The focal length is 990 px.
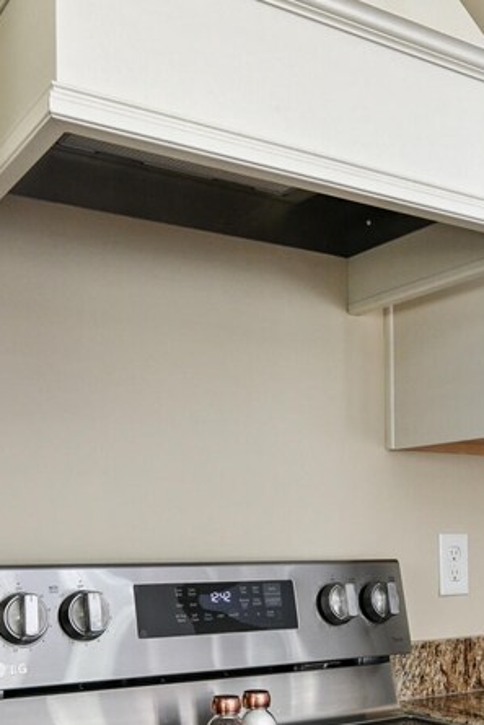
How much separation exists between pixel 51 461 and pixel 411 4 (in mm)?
848

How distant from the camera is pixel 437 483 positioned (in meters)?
1.99

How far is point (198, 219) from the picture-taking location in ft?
5.47

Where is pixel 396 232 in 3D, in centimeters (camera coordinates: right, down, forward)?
(27, -22, 176)

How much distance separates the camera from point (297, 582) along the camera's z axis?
1633 millimetres

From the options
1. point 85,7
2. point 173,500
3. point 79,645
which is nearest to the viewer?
point 85,7

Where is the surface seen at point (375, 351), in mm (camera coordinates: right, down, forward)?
(261, -19, 1954)

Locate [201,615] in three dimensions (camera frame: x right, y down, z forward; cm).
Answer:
(-6, 39, 151)

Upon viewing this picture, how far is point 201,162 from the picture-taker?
1.24 m

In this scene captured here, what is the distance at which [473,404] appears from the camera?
5.76ft

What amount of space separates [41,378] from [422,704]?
3.05ft

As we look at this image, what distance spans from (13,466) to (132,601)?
0.89ft

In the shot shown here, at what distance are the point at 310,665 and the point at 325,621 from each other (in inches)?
3.1

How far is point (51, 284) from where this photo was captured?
1588 mm

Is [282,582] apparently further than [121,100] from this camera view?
Yes

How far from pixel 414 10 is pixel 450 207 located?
296 mm

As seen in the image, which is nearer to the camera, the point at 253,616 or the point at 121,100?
the point at 121,100

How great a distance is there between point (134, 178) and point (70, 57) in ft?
1.15

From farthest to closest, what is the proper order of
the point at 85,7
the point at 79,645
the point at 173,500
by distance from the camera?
the point at 173,500 > the point at 79,645 > the point at 85,7

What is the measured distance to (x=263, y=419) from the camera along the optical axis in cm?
177

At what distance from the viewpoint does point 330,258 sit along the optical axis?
6.26 feet

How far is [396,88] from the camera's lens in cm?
139

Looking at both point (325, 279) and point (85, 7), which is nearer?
point (85, 7)
